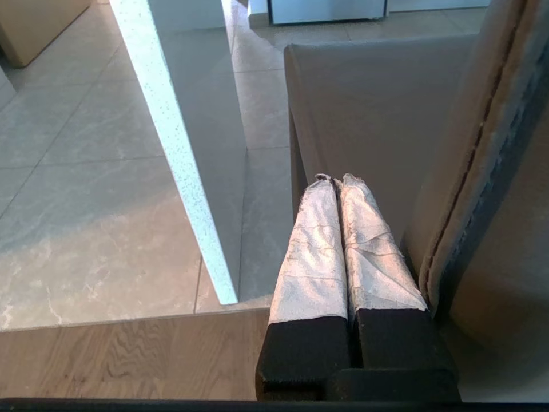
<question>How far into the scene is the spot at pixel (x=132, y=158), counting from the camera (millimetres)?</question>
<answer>about 1344 mm</answer>
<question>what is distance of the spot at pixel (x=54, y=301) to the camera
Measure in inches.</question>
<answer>about 37.0 in</answer>
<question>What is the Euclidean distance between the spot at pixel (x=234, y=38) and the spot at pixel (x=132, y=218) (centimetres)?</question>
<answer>about 135.5 cm</answer>
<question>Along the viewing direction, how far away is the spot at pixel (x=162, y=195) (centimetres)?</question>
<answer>about 119.4 cm</answer>
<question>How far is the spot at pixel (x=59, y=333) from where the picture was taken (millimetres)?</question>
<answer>about 876 mm</answer>
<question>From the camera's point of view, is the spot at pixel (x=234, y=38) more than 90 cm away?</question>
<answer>yes</answer>
